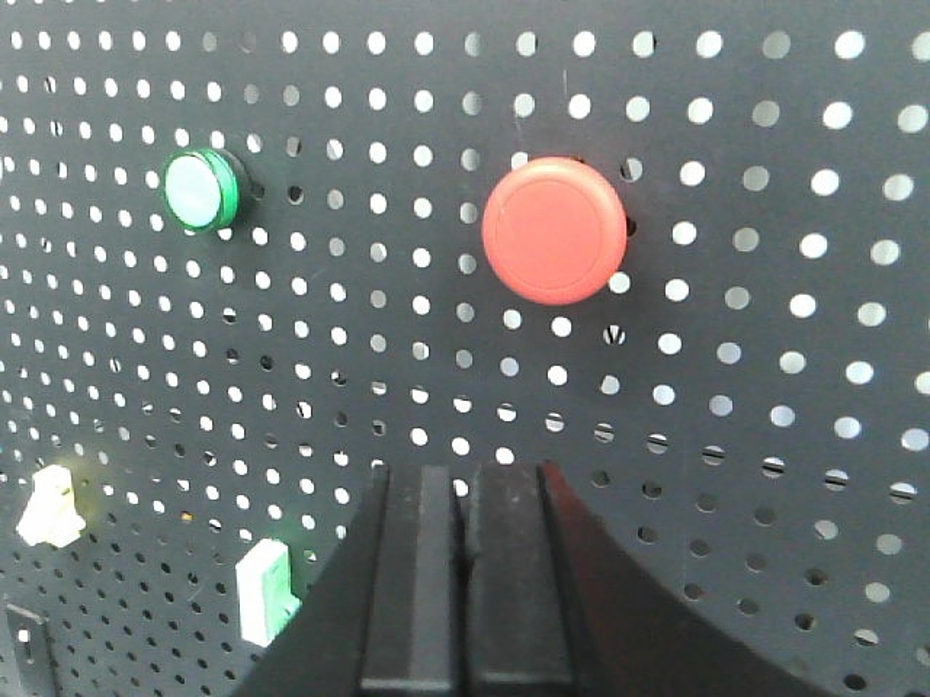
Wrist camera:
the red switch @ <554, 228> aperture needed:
3.9 centimetres
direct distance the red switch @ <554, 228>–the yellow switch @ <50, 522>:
28.3 centimetres
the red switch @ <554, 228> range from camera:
19.4 centimetres
